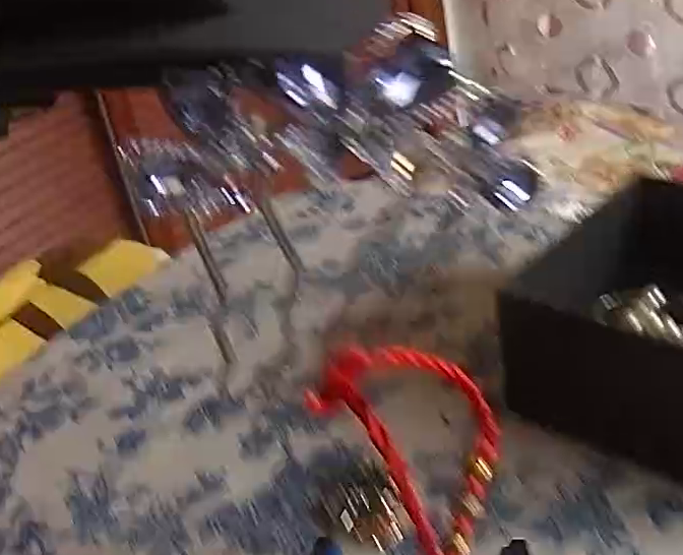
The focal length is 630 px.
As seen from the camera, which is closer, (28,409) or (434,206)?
(28,409)

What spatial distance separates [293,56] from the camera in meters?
0.073

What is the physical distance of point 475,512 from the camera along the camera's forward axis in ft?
0.624

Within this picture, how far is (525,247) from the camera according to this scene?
1.138 feet

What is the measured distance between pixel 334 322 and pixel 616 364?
16.3 cm

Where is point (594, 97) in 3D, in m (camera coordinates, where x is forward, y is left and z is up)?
(2.031, -0.858, 0.672)

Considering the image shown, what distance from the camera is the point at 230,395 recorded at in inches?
11.15

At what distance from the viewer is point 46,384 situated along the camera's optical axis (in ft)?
1.097

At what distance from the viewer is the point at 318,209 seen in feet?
1.501

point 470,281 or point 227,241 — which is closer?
point 470,281

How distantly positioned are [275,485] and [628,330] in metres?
0.139

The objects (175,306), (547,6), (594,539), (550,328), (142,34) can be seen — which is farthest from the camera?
(547,6)

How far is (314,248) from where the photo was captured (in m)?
0.400

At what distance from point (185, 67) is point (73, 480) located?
0.777ft

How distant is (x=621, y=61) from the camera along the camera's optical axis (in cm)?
190.0

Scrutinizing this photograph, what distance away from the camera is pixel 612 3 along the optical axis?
1.821m

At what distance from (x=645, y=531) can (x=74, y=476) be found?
0.784ft

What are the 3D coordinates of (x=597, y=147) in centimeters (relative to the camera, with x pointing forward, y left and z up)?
(121.9, -52.0, 28.9)

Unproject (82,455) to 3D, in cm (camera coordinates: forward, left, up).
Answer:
(26.9, 12.4, -7.8)

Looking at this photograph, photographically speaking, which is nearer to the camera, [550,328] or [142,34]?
[142,34]

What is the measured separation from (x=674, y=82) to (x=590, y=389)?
2019mm

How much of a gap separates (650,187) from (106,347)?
1.011 ft

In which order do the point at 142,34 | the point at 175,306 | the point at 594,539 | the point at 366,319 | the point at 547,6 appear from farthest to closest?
the point at 547,6
the point at 175,306
the point at 366,319
the point at 594,539
the point at 142,34
